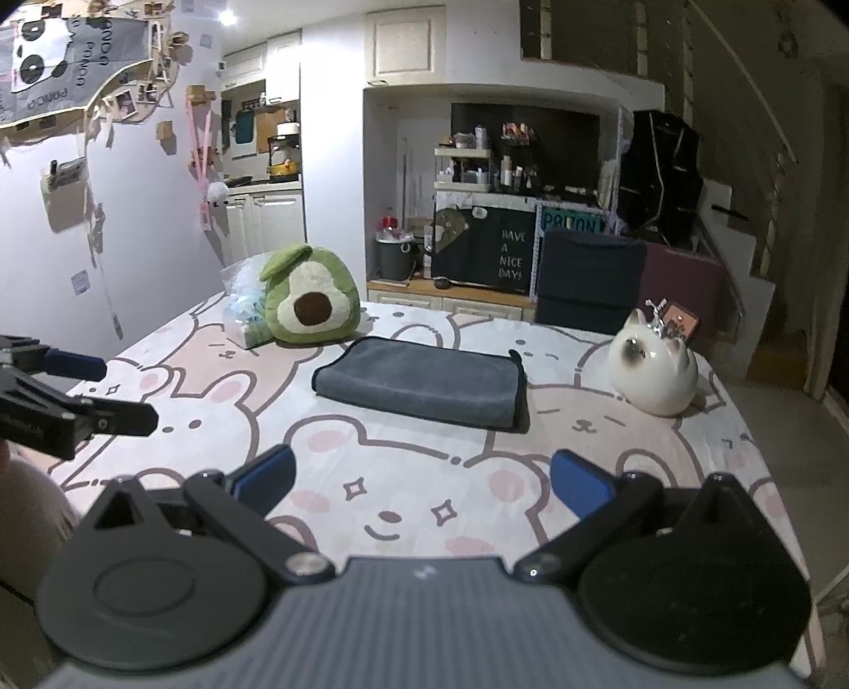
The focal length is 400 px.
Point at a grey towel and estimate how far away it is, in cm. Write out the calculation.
Location: (467, 388)
Endpoints: (315, 371), (525, 392)
Apparent size = √((525 - 315)² + (392 - 371)²) = 211 px
Real size ≈ 30.9 cm
Depth = focal length × real size / apparent size = 400 × 30.9 / 211 = 58.6 cm
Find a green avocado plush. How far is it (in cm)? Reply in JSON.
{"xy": [313, 297], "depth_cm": 68.5}
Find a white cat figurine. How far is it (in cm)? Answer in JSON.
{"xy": [652, 369], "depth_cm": 51.4}
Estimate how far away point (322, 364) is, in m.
0.656
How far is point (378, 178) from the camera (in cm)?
234.4
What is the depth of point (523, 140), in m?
1.914
